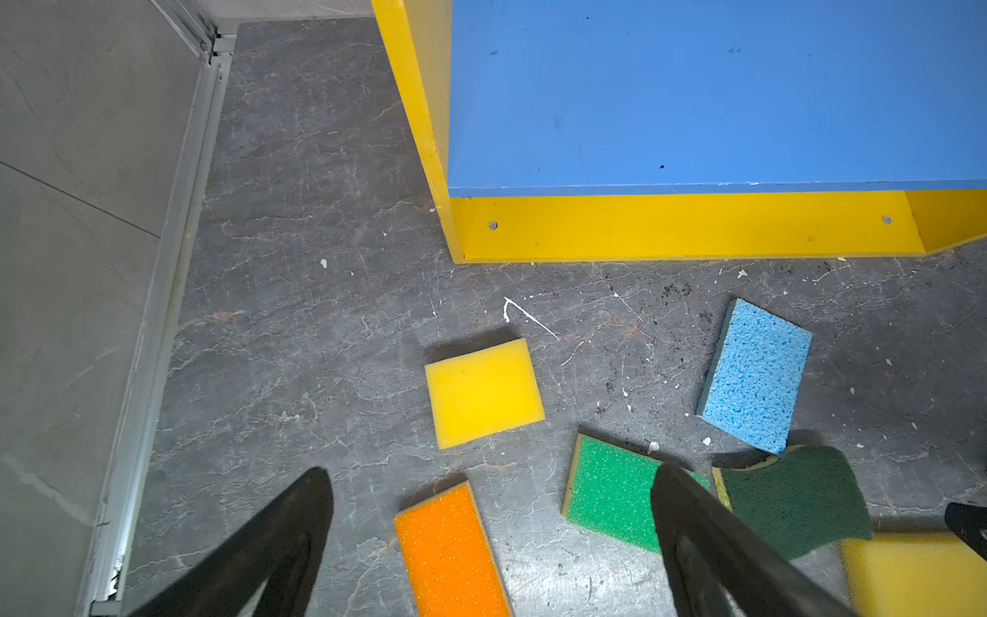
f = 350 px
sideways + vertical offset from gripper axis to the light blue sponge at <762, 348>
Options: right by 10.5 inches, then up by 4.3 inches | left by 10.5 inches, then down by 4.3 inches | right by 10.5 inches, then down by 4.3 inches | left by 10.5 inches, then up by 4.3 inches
right by 10.5 inches, then down by 4.3 inches

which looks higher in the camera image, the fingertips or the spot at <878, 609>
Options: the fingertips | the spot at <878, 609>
the fingertips

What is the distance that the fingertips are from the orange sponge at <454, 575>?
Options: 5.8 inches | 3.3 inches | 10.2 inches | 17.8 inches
10.2 inches

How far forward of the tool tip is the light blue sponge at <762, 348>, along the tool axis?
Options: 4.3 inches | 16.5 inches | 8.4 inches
8.4 inches

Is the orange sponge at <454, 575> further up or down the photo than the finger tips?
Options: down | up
down

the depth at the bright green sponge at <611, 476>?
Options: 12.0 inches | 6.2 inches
12.0 inches

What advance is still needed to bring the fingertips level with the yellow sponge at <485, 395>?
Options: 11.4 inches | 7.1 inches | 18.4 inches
7.1 inches

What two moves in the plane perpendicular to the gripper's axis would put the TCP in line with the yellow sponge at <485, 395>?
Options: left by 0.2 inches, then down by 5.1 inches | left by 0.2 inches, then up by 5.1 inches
left by 0.2 inches, then down by 5.1 inches

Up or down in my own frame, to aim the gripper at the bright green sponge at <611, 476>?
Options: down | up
down

